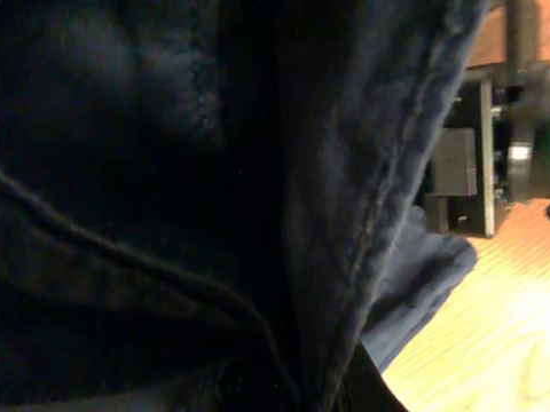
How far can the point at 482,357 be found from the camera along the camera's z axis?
0.266 meters

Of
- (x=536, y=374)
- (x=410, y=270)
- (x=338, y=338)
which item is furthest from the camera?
(x=536, y=374)

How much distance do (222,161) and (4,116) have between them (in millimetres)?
96

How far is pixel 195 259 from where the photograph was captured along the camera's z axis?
184mm

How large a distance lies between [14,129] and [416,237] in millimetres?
217

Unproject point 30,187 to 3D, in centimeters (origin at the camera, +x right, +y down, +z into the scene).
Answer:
(-10.6, -0.8, 17.2)

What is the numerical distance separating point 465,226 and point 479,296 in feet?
0.535

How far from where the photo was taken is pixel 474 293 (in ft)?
0.877

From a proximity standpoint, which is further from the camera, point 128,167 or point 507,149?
point 128,167

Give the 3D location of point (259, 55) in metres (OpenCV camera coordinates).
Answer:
(-0.008, -0.082, 0.203)

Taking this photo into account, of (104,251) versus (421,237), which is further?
(421,237)

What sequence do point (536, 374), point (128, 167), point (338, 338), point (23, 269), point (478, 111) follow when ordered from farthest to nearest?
point (536, 374) > point (128, 167) > point (23, 269) > point (478, 111) > point (338, 338)

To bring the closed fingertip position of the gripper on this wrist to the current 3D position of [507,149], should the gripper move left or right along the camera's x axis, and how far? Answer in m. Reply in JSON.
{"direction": "right", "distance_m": 0.082}

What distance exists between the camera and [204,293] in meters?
0.181

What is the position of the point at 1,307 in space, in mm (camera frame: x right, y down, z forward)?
(-112, 42, 163)

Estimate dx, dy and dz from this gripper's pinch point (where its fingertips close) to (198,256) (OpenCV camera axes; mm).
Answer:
(-45, -9, 90)

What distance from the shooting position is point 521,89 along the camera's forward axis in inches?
5.27

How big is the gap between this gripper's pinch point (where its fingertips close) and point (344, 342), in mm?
20

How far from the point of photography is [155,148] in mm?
194

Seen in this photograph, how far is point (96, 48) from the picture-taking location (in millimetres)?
187

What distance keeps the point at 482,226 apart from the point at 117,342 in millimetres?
165

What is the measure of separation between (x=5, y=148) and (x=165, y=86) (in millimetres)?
75

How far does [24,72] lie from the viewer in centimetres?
17.5

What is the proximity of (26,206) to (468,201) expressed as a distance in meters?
0.185

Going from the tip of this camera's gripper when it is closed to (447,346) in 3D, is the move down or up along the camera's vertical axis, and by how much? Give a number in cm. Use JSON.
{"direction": "down", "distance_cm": 6.7}

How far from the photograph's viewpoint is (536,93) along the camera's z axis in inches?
5.14

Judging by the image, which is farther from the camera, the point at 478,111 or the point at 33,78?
the point at 33,78
